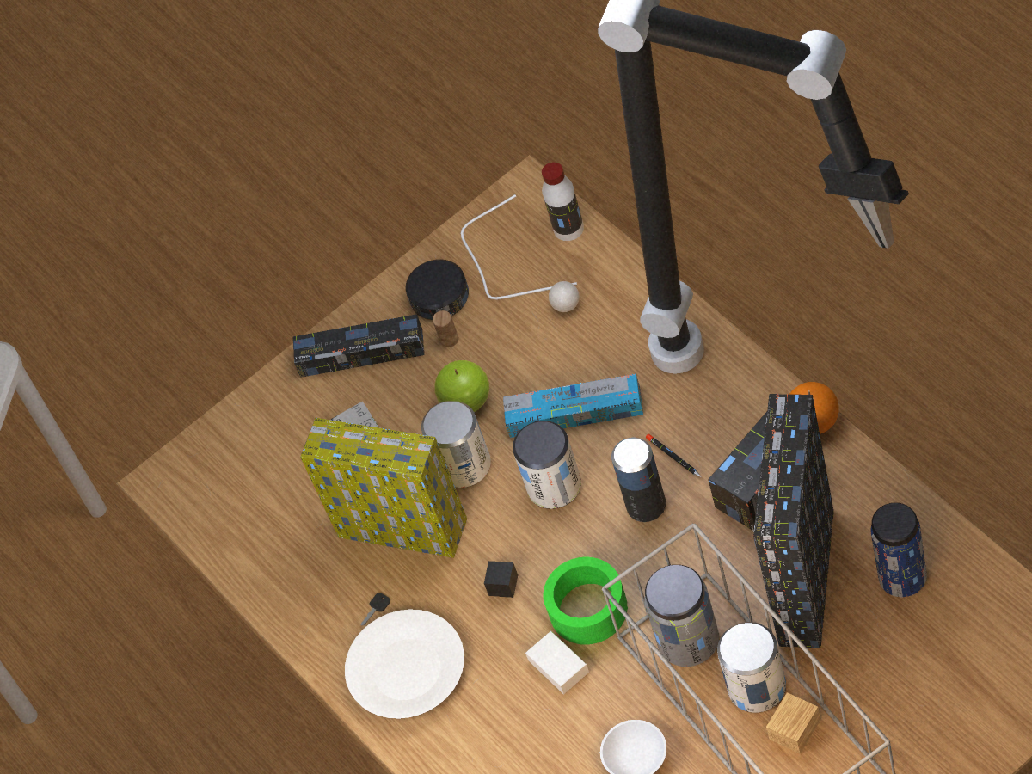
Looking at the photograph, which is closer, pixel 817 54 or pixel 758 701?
pixel 817 54

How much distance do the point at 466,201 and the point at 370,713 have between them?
1.46m

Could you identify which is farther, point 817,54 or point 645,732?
point 645,732

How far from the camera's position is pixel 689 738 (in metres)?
3.59

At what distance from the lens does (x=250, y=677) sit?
177.36 inches

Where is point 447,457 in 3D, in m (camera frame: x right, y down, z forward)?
(-0.090, 0.092, 3.784)

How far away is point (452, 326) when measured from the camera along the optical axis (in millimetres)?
3955

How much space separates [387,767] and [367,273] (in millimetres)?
1425

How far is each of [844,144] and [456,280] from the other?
0.77m

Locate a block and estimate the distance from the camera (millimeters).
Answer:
(793, 722), 3534 millimeters

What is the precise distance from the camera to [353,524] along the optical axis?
3.80 meters

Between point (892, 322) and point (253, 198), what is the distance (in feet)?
3.81

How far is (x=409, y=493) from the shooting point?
3.67 meters

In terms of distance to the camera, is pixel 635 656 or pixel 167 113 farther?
pixel 167 113

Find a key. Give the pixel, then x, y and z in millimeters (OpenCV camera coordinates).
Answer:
[377, 605], at (-183, 288, 3773)

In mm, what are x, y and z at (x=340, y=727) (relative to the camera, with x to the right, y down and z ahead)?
(-270, 526, 4426)

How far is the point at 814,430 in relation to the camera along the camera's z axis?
3.52m

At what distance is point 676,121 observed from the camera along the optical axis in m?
4.95

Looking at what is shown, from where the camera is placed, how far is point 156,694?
4.52 meters
